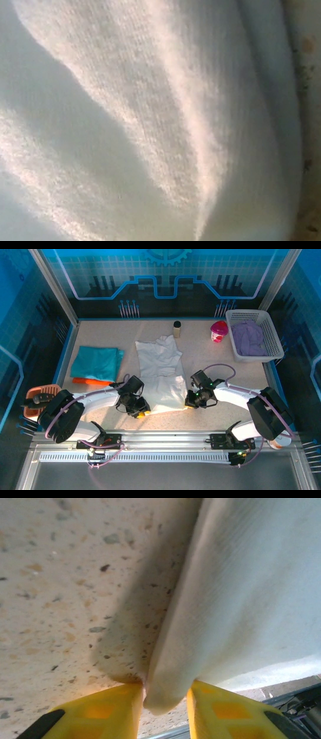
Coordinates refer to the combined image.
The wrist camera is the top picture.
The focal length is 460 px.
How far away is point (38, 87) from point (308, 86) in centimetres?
5.3

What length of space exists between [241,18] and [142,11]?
0.050ft

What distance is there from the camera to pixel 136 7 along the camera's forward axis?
2.80 inches

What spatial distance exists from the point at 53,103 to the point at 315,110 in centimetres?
5.1

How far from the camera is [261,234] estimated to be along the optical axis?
7.5cm

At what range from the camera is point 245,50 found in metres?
0.07

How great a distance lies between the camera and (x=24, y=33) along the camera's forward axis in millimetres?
89

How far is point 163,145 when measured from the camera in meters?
0.08

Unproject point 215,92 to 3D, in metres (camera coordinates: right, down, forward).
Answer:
(0.008, -0.004, 0.068)

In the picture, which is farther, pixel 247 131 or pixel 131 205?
pixel 131 205

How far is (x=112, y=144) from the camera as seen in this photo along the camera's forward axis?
0.293ft

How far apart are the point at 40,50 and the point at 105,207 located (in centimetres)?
3.4

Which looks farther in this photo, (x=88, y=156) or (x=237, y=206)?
(x=88, y=156)

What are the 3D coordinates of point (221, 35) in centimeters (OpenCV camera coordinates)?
(0.9, -1.2, 6.5)

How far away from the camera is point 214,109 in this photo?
69 millimetres

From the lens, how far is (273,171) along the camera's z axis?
71 millimetres

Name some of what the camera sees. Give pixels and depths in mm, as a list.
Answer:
- white t-shirt (66, 71): 88 mm

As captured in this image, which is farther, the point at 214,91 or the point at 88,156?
the point at 88,156
